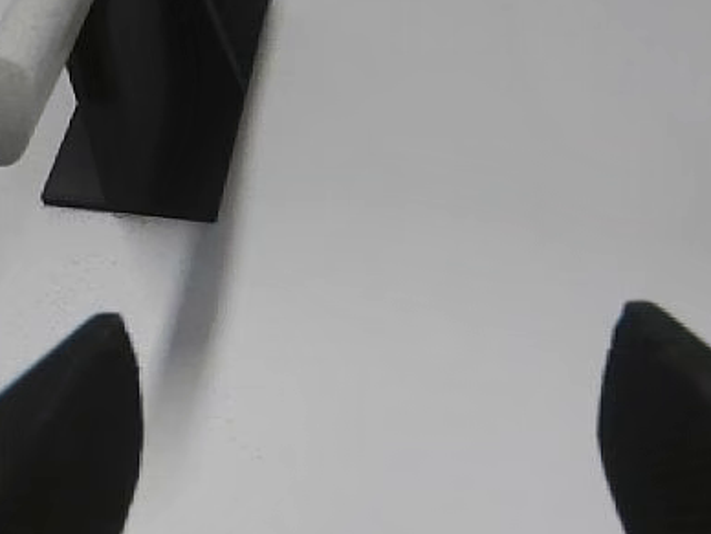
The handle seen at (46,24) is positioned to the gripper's left.
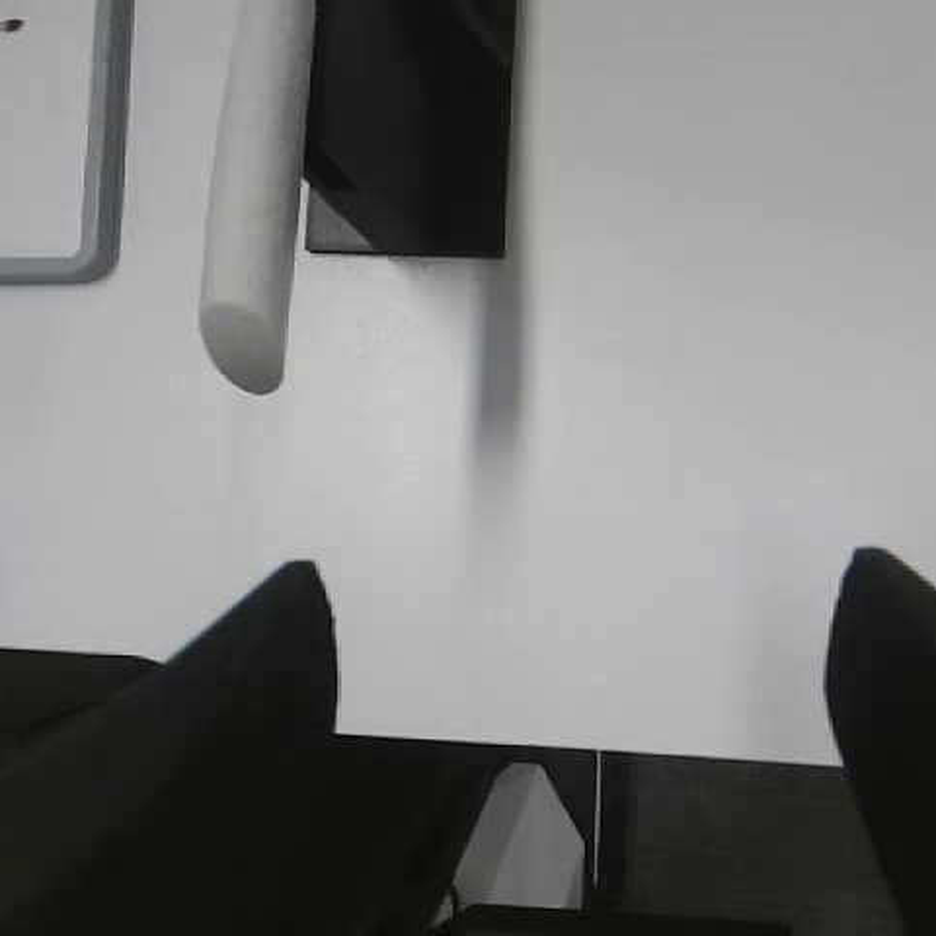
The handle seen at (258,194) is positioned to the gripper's left.
